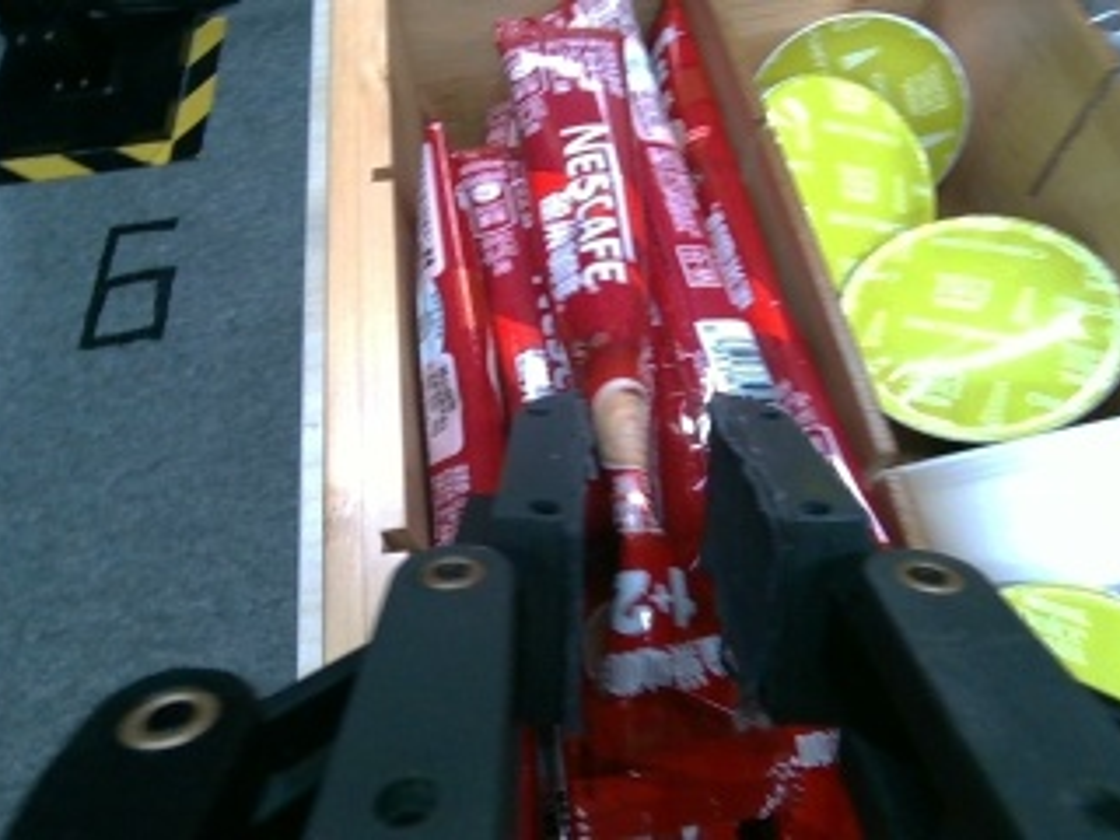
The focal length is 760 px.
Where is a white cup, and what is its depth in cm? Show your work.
Location: (1030, 502)
Edge pixels: (1022, 438), (1054, 581)
Apparent size = sqrt((1054 - 1022)^2 + (581 - 438)^2) = 147 px
Physical size: about 2.5 cm
Distance from the camera = focal length * physical size / apparent size = 760 * 2.5 / 147 = 12.9 cm
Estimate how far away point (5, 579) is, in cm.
84.6
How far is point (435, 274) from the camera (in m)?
0.127
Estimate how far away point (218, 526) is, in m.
0.864
